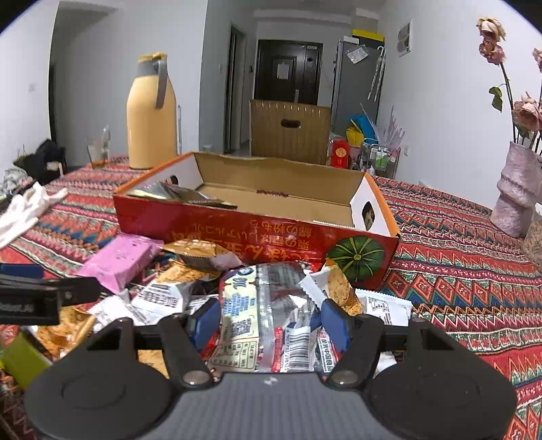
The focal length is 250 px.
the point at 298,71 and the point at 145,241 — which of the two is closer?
the point at 145,241

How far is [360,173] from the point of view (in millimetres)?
409

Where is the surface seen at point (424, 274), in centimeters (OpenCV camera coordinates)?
(20.3, 4.0, 29.0)

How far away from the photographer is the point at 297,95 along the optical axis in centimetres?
409.2

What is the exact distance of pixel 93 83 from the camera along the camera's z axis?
7.440 ft

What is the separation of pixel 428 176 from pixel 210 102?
102.12 inches

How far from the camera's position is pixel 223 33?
2345mm

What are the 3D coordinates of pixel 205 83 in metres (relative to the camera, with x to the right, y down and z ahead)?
(-0.764, -1.832, 2.386)

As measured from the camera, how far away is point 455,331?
0.207m

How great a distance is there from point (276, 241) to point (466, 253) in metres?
0.355

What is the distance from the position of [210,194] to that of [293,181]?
0.498 feet

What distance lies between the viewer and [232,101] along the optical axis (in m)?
3.387

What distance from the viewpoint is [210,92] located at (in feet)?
8.510

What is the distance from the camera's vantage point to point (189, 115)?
8.153 ft

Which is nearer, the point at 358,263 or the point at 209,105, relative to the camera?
the point at 358,263

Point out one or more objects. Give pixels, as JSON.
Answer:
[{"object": "silver-and-red wrapped packet", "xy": [271, 318]}]

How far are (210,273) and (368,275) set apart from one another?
0.158 metres
